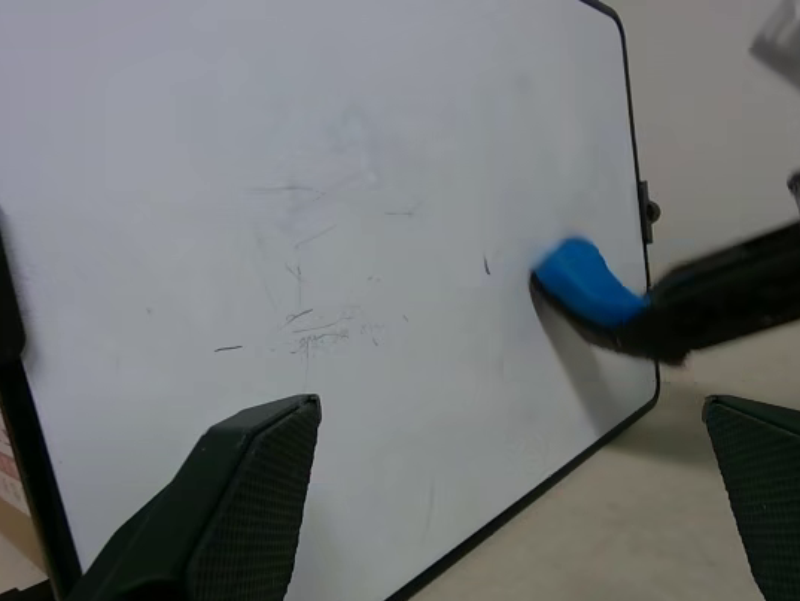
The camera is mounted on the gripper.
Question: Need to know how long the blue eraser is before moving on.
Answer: approximately 3.8 centimeters

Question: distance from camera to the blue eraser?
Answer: approximately 21.0 centimeters

